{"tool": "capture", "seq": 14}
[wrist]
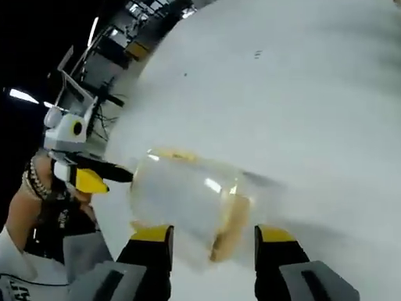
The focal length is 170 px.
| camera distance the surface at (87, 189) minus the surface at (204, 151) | -3.9 inches |
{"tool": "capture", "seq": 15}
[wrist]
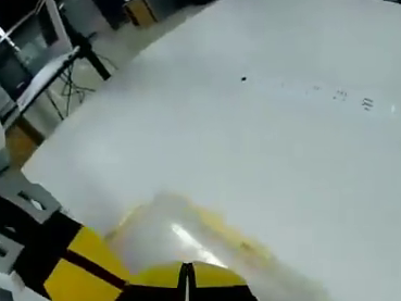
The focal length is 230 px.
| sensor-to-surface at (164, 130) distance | 14.8 inches |
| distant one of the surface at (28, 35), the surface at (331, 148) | The surface at (28, 35) |
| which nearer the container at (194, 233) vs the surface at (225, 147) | The container at (194, 233) |
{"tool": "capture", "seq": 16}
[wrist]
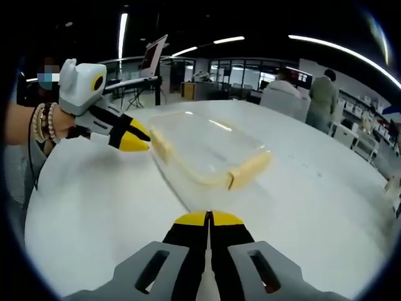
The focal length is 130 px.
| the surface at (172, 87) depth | 210.3 inches |
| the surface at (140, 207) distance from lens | 5.5 inches |
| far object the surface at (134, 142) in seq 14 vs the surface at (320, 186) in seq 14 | The surface at (134, 142) in seq 14 |
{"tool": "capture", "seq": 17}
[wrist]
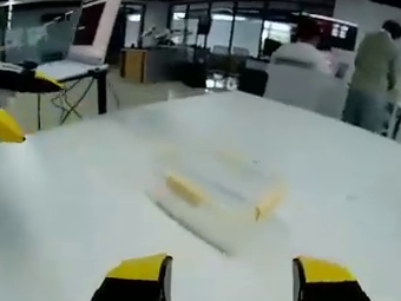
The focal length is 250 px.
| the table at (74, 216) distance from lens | 12.8 inches |
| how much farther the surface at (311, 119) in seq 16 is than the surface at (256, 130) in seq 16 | 47.8 inches |
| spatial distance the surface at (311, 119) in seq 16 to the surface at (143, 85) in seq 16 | 90.6 inches |
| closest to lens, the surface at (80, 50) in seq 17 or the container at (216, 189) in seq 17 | The container at (216, 189) in seq 17 |
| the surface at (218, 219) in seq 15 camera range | 9.3 inches |
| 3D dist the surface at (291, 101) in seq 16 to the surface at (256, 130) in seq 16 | 36.1 inches |
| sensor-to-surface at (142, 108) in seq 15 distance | 17.9 inches |
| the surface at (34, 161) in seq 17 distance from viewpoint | 17.9 inches |
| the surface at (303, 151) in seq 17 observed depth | 23.3 inches |
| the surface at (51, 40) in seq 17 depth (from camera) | 193.3 inches |
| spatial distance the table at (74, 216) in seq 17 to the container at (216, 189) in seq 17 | 9.3 inches |
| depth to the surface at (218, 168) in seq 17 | 19.4 inches |
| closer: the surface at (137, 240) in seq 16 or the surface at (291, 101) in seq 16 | The surface at (137, 240) in seq 16 |
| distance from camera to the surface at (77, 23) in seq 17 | 32.8 inches |
